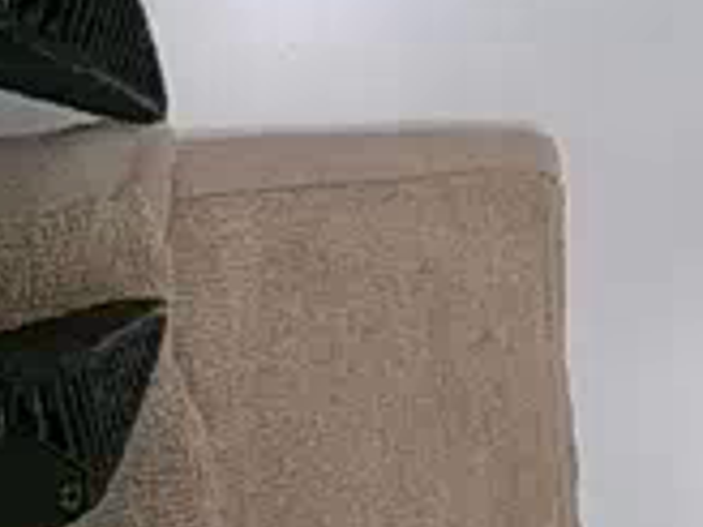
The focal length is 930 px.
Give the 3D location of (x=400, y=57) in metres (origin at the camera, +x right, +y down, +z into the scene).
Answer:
(0.016, -0.066, 0.296)

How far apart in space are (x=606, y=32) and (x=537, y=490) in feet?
0.594

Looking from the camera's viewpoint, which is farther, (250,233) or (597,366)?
(597,366)

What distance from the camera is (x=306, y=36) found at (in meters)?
0.274

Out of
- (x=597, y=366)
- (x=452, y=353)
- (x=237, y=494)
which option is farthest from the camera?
(x=597, y=366)

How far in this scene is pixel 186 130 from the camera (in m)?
0.252

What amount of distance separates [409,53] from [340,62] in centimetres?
2.8

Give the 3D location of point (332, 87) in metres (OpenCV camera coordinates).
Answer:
(-0.005, -0.053, 0.280)

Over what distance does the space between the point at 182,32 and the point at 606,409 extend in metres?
0.221

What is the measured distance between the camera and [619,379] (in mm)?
370

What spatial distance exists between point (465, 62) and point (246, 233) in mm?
108

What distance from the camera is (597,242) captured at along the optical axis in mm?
359

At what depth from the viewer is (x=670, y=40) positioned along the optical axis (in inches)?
15.28

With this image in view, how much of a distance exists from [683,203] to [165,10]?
0.816 feet

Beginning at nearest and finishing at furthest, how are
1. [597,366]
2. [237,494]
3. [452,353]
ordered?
[237,494], [452,353], [597,366]

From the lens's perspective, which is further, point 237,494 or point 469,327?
point 469,327

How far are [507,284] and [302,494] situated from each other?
0.101 metres

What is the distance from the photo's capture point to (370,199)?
10.94 inches

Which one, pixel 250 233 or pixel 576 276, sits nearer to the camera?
pixel 250 233

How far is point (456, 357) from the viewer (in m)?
0.299

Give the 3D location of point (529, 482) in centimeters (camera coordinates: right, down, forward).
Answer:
(6.2, 7.6, 32.1)

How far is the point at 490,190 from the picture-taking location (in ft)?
1.013

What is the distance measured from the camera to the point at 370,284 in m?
0.277
